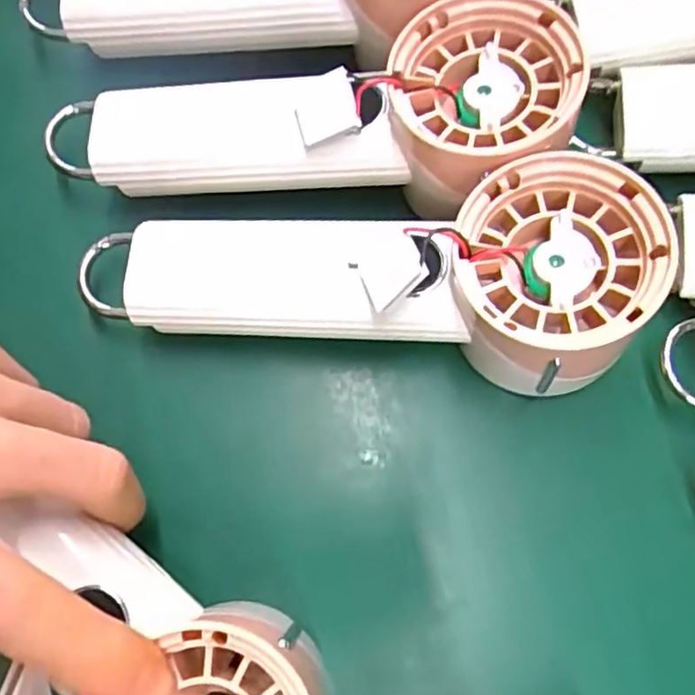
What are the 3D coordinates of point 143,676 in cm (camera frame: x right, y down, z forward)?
(-4.9, 7.9, 16.0)

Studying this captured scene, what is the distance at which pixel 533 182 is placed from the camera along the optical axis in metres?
0.207

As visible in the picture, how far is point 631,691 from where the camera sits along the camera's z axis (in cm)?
22.4

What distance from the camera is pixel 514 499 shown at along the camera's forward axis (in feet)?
0.773

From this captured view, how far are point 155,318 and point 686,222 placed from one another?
0.196m

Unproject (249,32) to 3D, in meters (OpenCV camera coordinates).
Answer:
(-0.039, -0.124, 0.259)

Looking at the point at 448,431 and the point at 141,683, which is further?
the point at 448,431

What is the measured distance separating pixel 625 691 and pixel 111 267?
23.8cm

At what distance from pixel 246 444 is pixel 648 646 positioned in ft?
0.512

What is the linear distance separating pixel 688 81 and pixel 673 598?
7.57 inches

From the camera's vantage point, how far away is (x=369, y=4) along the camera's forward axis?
232 mm

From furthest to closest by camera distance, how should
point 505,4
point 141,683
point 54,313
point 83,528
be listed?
point 54,313
point 505,4
point 83,528
point 141,683

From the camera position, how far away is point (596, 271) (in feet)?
0.656

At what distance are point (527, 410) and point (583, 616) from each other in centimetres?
7.4

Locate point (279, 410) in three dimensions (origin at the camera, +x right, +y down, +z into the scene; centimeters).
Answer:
(-2.5, 2.3, 24.2)

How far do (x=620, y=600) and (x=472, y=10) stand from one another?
0.209 m

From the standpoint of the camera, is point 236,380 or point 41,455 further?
point 236,380

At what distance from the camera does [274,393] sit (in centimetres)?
24.2

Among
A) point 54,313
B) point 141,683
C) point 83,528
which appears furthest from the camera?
point 54,313

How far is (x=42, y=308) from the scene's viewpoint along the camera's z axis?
0.818 ft

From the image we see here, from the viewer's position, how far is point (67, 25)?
0.265m

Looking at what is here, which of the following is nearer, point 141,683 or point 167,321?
point 141,683

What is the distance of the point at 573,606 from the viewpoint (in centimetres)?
23.1
